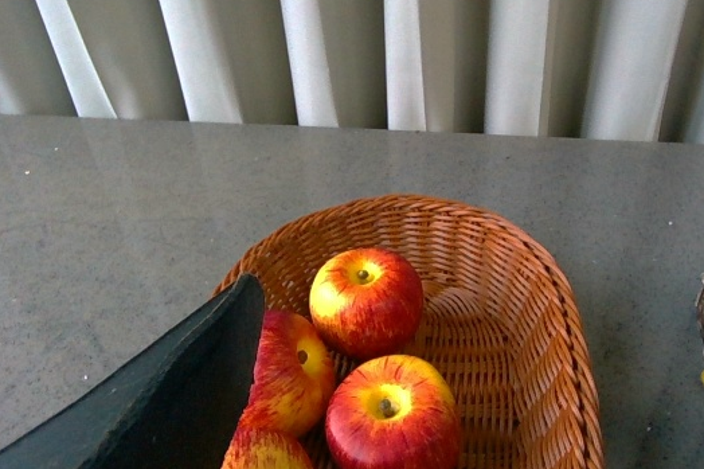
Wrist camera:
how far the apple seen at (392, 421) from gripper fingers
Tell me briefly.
Estimated at 18.5 centimeters.
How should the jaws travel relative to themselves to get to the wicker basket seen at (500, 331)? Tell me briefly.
That's 4.5 centimeters right, 21.8 centimeters down and 20.3 centimeters forward.
